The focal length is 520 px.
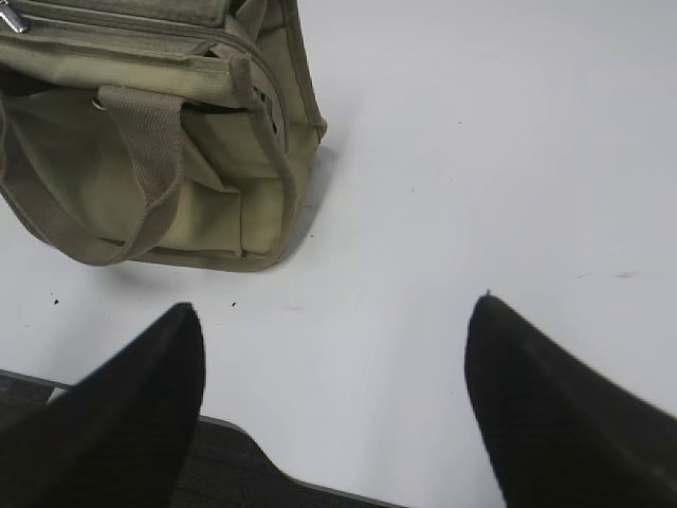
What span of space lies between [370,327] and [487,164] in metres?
0.166

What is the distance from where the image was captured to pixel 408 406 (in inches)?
12.16

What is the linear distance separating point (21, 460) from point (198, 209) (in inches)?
11.32

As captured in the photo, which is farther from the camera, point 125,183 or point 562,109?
point 562,109

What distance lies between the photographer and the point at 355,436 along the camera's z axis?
0.302m

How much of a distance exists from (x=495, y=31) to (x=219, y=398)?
0.408 metres

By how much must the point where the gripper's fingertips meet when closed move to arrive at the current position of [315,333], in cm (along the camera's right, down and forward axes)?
(-1.5, 3.9, 21.6)

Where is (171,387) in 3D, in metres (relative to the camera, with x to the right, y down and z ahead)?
(-0.032, 0.029, 0.100)

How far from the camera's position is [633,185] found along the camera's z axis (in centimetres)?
38.8

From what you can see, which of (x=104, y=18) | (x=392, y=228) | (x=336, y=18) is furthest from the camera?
(x=336, y=18)

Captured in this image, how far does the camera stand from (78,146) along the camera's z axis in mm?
314

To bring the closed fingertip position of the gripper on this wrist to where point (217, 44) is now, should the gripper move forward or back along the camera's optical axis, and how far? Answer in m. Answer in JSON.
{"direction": "forward", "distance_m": 0.152}

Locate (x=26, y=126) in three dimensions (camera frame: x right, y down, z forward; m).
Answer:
(-0.176, -0.061, 0.293)

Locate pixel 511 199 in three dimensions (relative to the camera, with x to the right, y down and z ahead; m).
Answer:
(0.127, -0.026, 0.388)

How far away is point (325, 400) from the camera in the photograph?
1.029 ft

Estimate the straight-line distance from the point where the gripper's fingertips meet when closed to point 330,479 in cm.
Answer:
20.2

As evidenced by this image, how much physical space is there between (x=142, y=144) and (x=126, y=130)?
0.011m

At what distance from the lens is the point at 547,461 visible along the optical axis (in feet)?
0.266

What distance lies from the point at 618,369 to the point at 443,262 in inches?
4.82

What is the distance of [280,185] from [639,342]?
0.245 m

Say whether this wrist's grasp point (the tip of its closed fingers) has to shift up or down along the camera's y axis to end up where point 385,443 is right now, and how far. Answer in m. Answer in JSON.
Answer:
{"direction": "down", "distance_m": 0.094}

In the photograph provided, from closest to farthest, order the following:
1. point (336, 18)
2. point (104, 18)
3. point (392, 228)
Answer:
point (104, 18), point (392, 228), point (336, 18)

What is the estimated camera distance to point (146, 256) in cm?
37.0

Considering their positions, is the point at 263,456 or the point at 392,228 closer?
the point at 263,456

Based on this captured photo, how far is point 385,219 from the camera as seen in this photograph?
0.385 meters

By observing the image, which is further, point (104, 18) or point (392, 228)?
point (392, 228)

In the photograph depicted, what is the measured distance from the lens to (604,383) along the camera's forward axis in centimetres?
8.3
